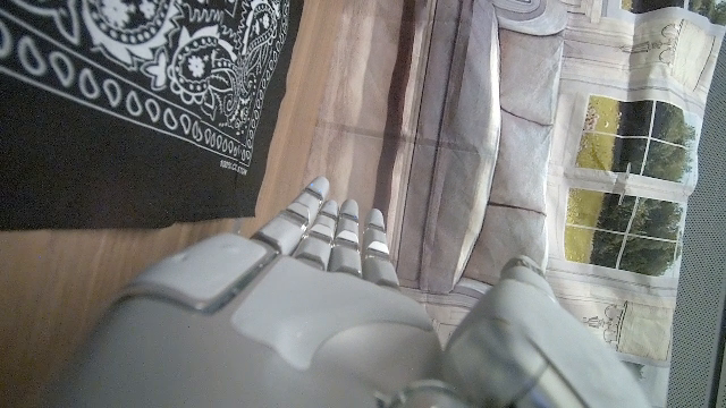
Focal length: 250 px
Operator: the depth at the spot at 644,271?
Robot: 556 mm
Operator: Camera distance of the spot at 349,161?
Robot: 539 mm
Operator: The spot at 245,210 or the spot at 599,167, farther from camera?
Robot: the spot at 599,167
